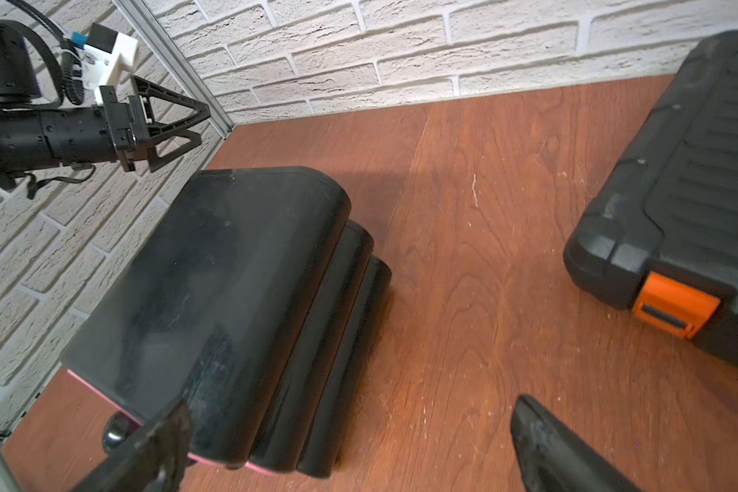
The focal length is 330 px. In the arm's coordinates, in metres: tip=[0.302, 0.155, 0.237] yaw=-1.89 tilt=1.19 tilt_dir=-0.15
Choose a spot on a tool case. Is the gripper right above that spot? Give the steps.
Tool case: at (701, 239)
Where the gripper would land: (460, 483)
Error right in the picture ≈ 0.192 m
Error up in the picture ≈ 0.116 m
Picture right, in the arm's axes = (cos(yaw), sin(yaw)) = (cos(-1.89), sin(-1.89)) = (-0.314, -0.949)
Picture up, in the arm's axes = (-sin(yaw), cos(yaw)) = (0.949, -0.314)
Move = error right · picture right + error up · picture up = 0.192 · (-0.314, -0.949) + 0.116 · (0.949, -0.314) = (0.050, -0.219) m
Target = tip + move = (0.302, 0.155) + (0.050, -0.219) = (0.352, -0.064) m
Distance to move = √(0.050² + (-0.219)²) = 0.225 m
Lined up (within 0.02 m)? 0.225 ≥ 0.02, so no
